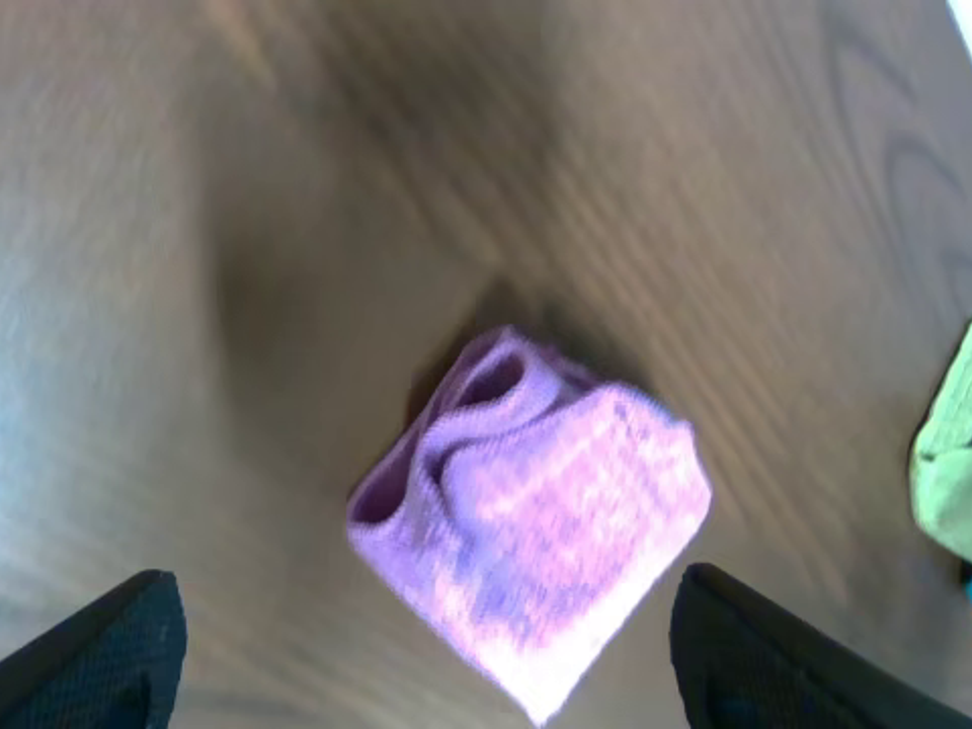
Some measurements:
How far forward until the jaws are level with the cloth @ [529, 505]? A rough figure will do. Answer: 13 cm
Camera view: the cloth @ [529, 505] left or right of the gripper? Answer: right
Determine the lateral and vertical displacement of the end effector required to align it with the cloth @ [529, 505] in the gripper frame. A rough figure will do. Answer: 4 cm right, 9 cm down
